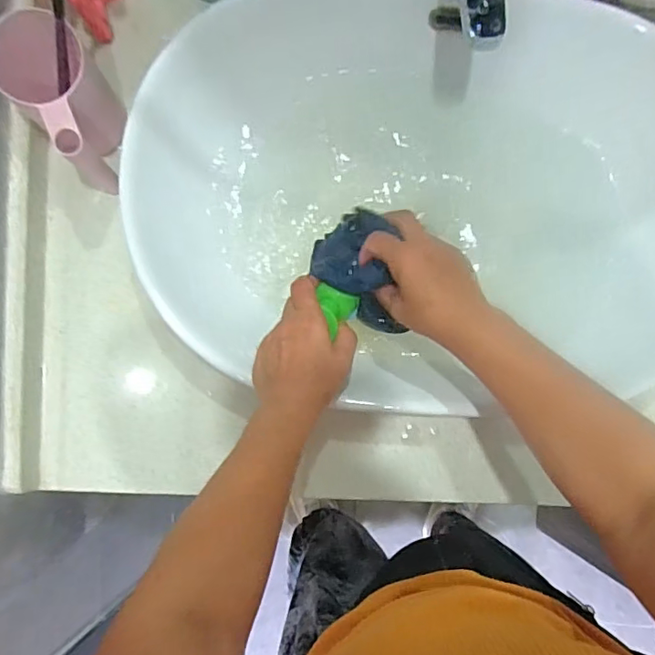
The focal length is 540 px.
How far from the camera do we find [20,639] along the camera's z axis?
1.687ft

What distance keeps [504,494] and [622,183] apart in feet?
1.134

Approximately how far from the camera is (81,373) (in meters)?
0.567

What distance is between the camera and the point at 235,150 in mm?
581

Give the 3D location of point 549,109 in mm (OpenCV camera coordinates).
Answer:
(236, -218, 595)

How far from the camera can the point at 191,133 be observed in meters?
0.558

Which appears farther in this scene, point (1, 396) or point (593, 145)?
point (593, 145)

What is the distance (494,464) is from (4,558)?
0.489 metres

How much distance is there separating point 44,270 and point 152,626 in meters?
0.412

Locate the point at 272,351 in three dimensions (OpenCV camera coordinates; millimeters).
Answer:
(-44, 27, 475)

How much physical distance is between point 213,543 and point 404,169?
0.462 m

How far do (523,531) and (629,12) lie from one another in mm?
1045

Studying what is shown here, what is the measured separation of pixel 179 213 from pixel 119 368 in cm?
16.3

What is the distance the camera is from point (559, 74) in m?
0.579

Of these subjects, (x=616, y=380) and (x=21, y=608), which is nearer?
(x=21, y=608)

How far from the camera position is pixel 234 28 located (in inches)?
21.86

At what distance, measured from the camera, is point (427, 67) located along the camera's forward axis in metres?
0.598

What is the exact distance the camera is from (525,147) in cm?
61.5

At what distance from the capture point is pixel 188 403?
56.3 cm

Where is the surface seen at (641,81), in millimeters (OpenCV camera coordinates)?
(307, -229, 548)
